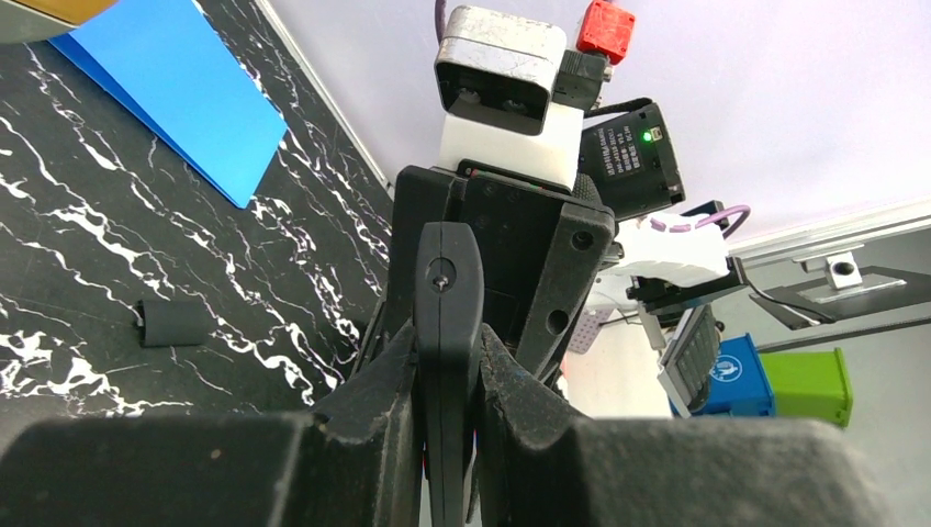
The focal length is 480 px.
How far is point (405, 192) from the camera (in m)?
0.19
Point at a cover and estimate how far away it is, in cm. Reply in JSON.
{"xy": [175, 321], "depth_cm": 39.9}
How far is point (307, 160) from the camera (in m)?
0.62
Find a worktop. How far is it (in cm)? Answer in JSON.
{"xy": [110, 221], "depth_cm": 37.7}
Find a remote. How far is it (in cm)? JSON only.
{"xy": [447, 320], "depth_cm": 8.7}
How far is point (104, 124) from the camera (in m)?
0.39
